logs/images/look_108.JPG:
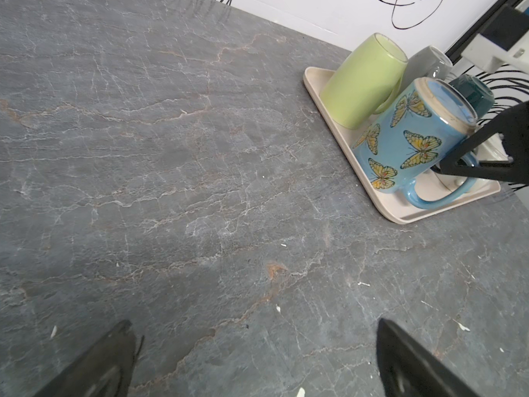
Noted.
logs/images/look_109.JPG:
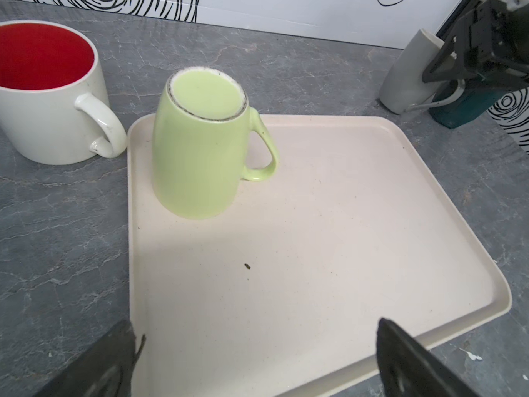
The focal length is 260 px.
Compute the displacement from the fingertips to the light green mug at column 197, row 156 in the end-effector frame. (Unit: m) left 0.043 / up 0.019 / forward 0.113
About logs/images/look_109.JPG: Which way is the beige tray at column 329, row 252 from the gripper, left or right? right
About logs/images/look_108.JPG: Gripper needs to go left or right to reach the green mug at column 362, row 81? right
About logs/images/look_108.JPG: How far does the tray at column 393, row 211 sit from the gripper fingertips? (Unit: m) 0.301
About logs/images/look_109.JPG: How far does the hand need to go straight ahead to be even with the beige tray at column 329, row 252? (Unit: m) 0.141
